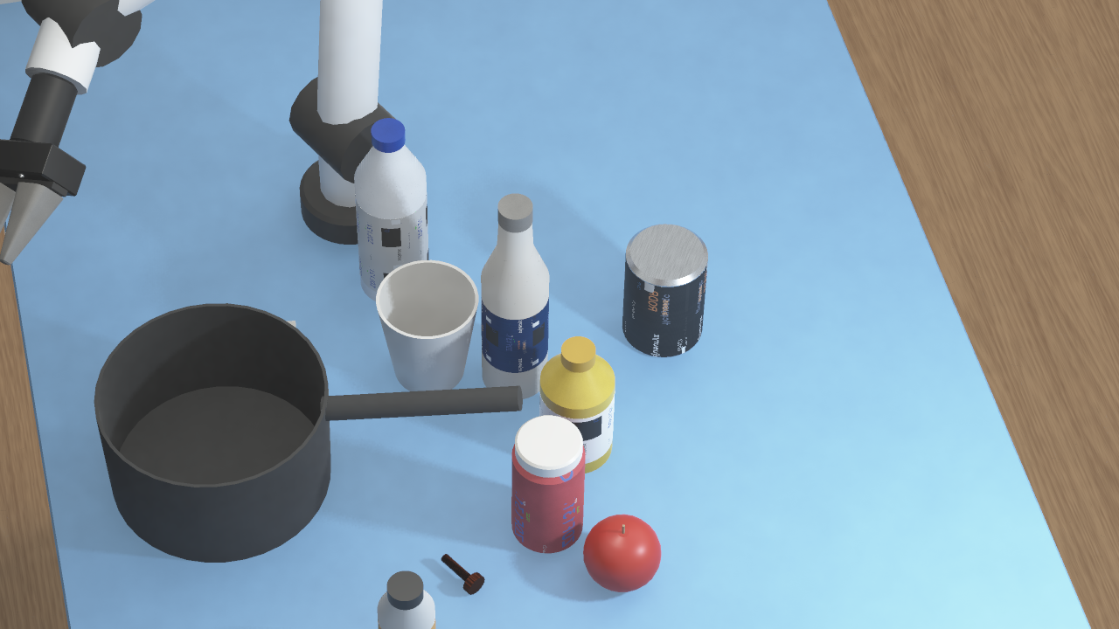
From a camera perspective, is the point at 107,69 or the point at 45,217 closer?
the point at 45,217

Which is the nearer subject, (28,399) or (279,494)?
(279,494)

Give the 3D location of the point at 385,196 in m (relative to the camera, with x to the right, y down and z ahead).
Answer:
(-0.155, -0.105, 2.613)

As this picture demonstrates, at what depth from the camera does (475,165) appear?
283.9 centimetres

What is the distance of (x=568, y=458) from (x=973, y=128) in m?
1.809

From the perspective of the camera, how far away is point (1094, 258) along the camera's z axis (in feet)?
13.065

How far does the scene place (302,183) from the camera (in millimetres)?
2775

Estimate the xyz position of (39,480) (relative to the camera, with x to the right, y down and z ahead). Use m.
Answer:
(-0.659, 0.210, 3.722)

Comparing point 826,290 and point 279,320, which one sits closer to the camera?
point 279,320

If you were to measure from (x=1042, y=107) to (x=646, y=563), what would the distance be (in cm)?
184.8

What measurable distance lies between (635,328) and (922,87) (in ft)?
5.286

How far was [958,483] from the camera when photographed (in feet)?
8.548

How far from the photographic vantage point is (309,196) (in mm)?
2764

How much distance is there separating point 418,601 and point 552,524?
0.553 ft

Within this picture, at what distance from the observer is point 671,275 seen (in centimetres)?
261.0

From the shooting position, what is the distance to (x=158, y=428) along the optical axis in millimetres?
2627

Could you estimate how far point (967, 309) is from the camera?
12.866 feet

